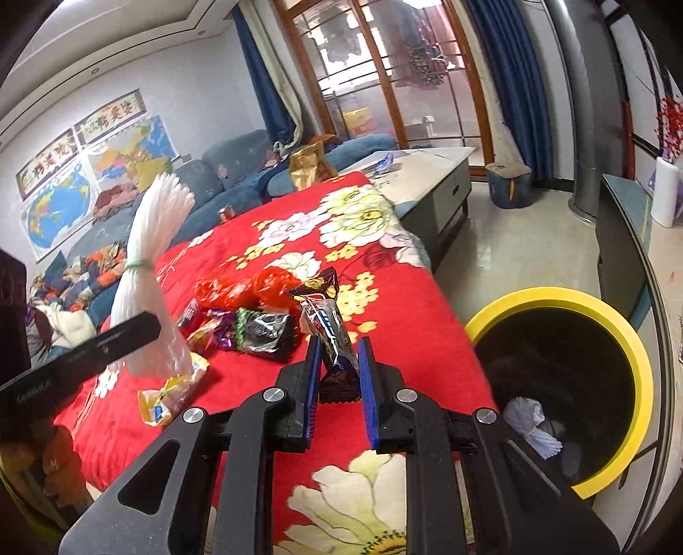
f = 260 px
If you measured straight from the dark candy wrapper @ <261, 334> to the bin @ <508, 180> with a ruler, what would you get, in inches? about 63.3 inches
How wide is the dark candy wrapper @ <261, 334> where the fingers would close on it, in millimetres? about 47 millimetres
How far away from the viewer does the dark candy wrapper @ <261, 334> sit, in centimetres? about 25.3 centimetres
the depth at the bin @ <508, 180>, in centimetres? about 124.3 centimetres
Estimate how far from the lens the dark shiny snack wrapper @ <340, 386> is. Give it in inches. about 4.4 inches
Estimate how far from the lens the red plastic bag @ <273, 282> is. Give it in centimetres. about 26.7 centimetres
